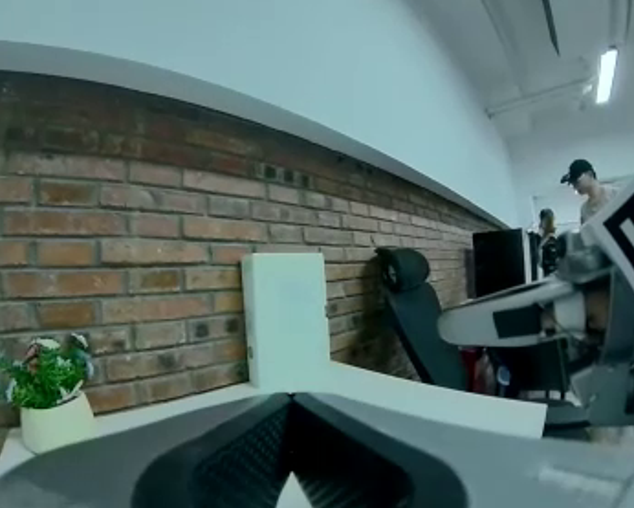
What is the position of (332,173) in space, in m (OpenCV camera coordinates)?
(0.057, -0.281, 0.944)

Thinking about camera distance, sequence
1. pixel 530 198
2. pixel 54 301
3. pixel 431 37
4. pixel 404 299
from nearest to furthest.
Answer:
1. pixel 54 301
2. pixel 404 299
3. pixel 431 37
4. pixel 530 198

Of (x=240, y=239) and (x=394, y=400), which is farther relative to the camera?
(x=240, y=239)

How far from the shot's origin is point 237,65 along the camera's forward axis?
1.699 ft

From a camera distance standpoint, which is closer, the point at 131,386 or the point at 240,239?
the point at 131,386

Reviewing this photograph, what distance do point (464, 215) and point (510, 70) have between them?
2.017 m

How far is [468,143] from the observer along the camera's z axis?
1858 mm

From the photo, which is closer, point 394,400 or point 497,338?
point 497,338

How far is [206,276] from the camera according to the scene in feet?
1.953

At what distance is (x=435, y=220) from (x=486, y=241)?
478 millimetres

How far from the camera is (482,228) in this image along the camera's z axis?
8.031ft

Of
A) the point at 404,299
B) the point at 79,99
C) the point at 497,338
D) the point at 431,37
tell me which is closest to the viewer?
the point at 497,338

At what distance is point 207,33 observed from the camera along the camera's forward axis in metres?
0.466

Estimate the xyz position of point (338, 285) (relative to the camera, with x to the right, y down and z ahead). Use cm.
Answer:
(7.0, 10.3, 91.2)

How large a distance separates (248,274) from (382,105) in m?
0.791

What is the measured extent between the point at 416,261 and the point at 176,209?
33.05 inches

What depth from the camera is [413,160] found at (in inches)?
42.71

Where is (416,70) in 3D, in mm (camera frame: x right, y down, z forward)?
(555, -975, 1303)

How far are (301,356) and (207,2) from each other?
89.0 centimetres

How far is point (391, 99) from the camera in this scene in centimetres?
101.3

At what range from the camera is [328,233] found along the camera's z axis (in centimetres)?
90.3

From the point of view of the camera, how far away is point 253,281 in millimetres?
611

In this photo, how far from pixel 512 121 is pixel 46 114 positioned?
4.662 m
